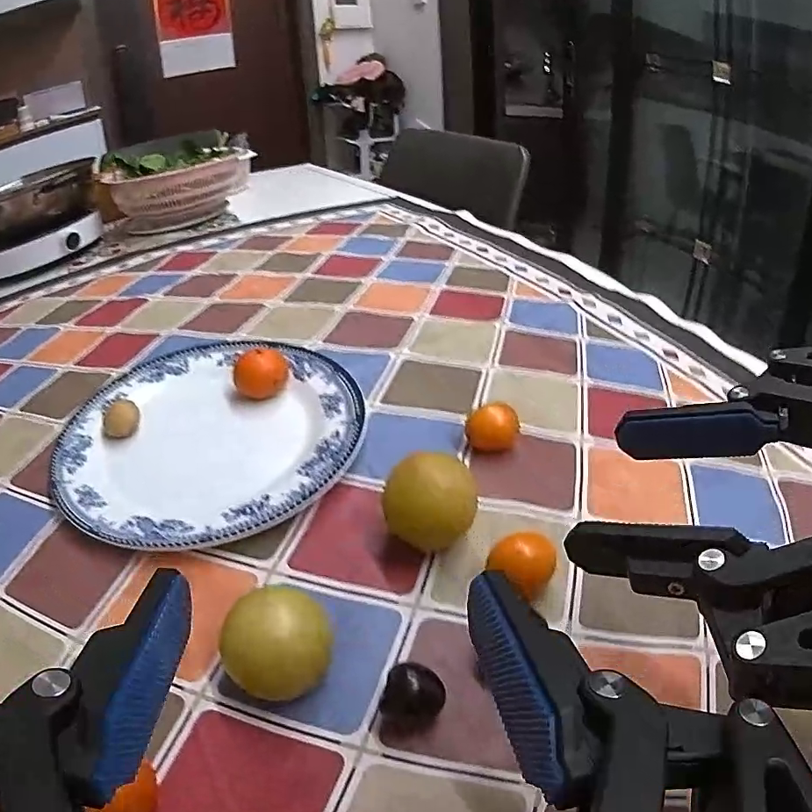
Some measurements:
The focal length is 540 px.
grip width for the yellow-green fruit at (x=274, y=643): 1.8 inches
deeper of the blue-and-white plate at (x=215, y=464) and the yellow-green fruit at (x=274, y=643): the blue-and-white plate
